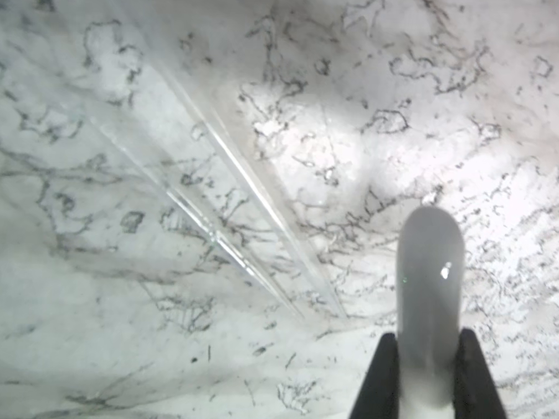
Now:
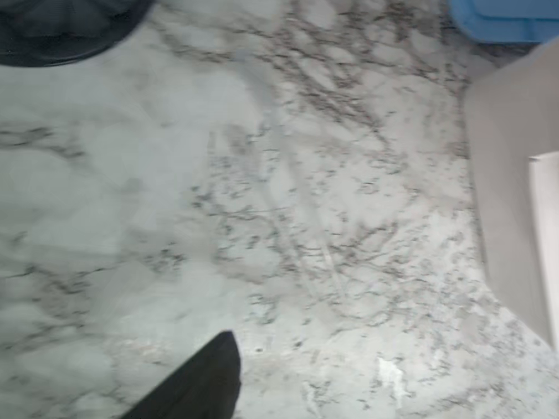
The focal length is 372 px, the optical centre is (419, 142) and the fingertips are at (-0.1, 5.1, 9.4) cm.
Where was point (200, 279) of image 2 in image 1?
[40, 282]
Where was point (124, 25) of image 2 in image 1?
out of view
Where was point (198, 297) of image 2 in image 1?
[51, 304]
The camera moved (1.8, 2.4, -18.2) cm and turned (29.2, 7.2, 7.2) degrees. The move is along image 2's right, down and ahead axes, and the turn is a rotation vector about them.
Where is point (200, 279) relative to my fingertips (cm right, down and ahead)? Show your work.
Same point in image 1: (40, 282)
Lens distortion: small
Without the rotation = (40, 282) rotated by (-29.2, -7.2, -7.2) degrees = (-304, 777)
Parallax in x = -304 − 200 = -504 px
Pixels from centre = -304 − 419 = -723 px
Depth = (focal length × move right − pixels from centre × move ahead) ÷ parallax = (372 × 1.8 − (-723) × (-18.2)) ÷ (-504) = (669.6 − 13158.6) ÷ (-504) = -12489 ÷ (-504) = 24.8 cm
Right of the camera ≈ -14.7 cm
Down from the camera ≈ 8.6 cm
From the fingertips = (right, down, depth) − fingertips = (-14.7, 8.6, 24.8) − (-0.1, 5.1, 9.4) = (-14.6, 3.5, 15.4) cm
Between the fingers? no
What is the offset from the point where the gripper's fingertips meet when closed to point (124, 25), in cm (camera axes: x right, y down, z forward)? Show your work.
Same point in image 1: out of view, so can't triangulate
Estimated depth ≈ 19.0 cm
Right of the camera ≈ -15.2 cm
Down from the camera ≈ -5.6 cm
From the fingertips = (right, down, depth) − fingertips = (-15.2, -5.6, 19.0) − (-0.1, 5.1, 9.4) = (-15.1, -10.7, 9.6) cm
Between the fingers? no
